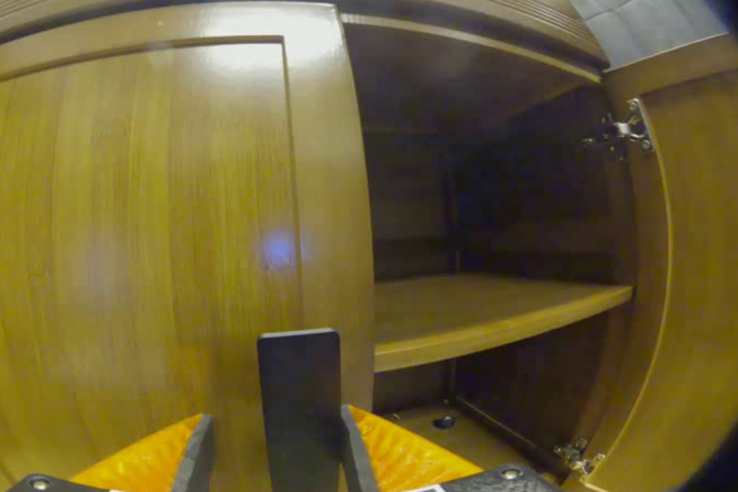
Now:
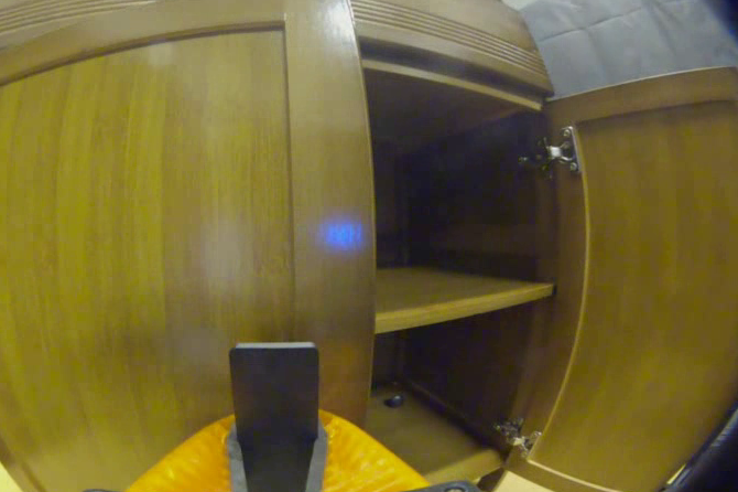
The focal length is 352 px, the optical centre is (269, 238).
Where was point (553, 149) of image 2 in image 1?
[621, 126]
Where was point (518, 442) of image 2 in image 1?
[578, 466]
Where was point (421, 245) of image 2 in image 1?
[476, 248]
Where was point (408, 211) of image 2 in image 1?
[460, 210]
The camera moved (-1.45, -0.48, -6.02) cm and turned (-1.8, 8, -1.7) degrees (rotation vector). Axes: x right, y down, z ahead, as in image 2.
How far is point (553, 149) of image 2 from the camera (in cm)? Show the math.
In image 1: (621, 126)
Lens distortion: too large to triangulate
Estimated depth ≈ 28.2 cm
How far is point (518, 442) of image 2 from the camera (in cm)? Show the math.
In image 1: (578, 466)
Lens distortion: too large to triangulate
Estimated depth ≈ 30.1 cm
